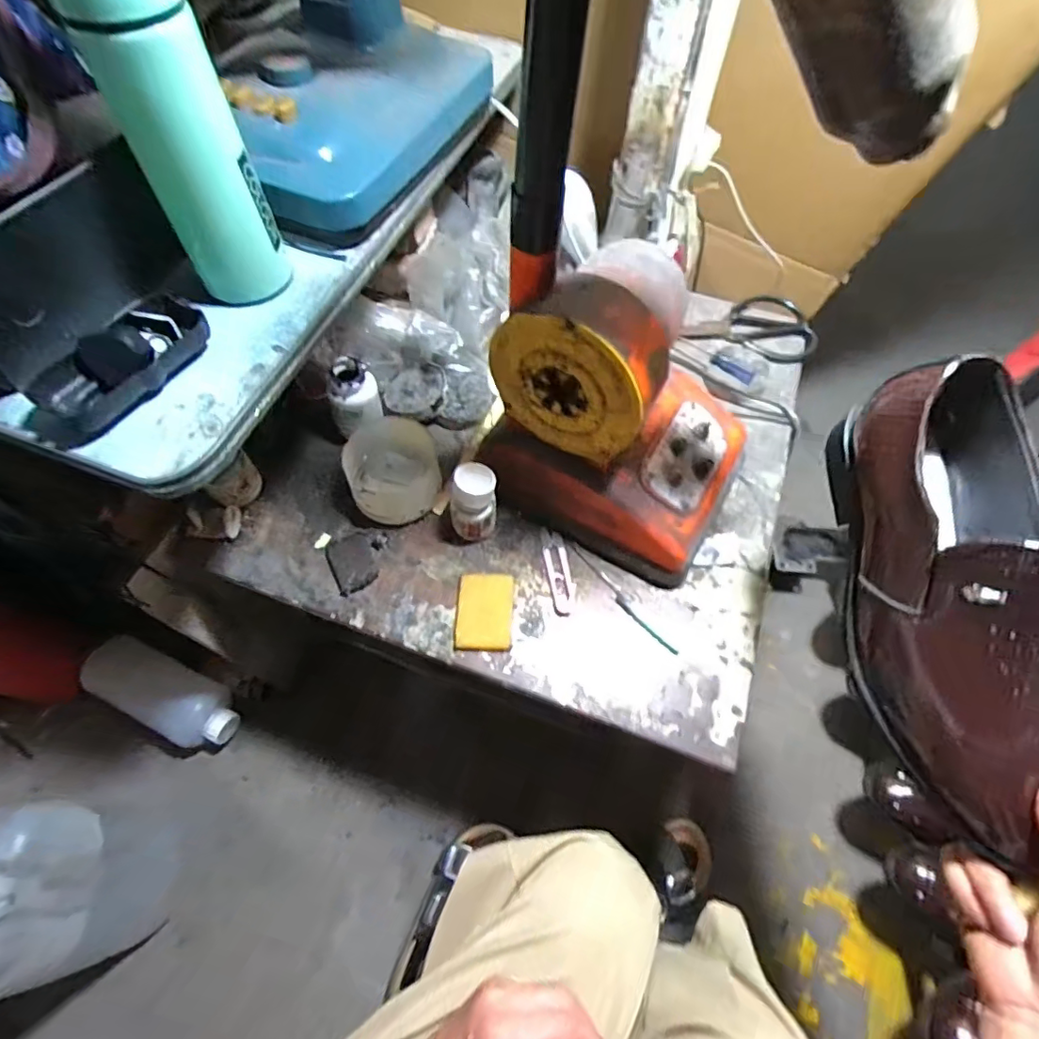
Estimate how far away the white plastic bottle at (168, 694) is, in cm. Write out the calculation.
Endpoints: (88, 655), (233, 735)
Real span ≈ 23.3 cm
Apparent span = √((233 − 88)² + (735 − 655)²) = 166 px
Focal length ≈ 540 px
Depth = focal length × real span / apparent span = 540 × 23.3 / 166 = 75.8 cm
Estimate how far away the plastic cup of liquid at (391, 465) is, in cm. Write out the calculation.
Endpoints: (391, 416), (391, 527)
Real span ≈ 11.2 cm
Apparent span = 527 − 416 = 111 px
Depth = focal length × real span / apparent span = 540 × 11.2 / 111 = 54.5 cm
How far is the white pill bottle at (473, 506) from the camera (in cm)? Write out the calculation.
Endpoints: (473, 461), (471, 542)
Real span ≈ 7.7 cm
Apparent span = √((473 − 471)² + (542 − 461)²) = 81 px
Depth = focal length × real span / apparent span = 540 × 7.7 / 81 = 51.3 cm
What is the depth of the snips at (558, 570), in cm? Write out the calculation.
Endpoints: (549, 533), (567, 616)
Real span ≈ 8.4 cm
Apparent span = √((567 − 549)² + (616 − 533)²) = 85 px
Depth = focal length × real span / apparent span = 540 × 8.4 / 85 = 53.4 cm
